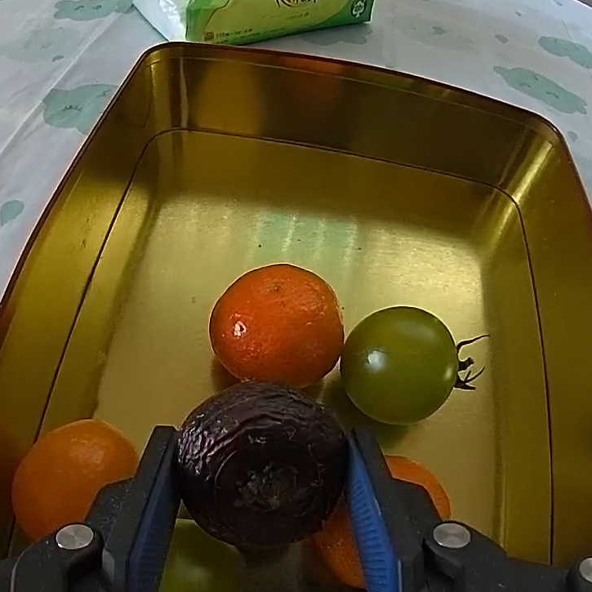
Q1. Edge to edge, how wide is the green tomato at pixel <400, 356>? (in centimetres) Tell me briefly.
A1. About 3.5 centimetres across.

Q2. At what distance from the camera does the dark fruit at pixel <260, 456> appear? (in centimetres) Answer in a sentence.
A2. It's roughly 10.1 centimetres from the lens.

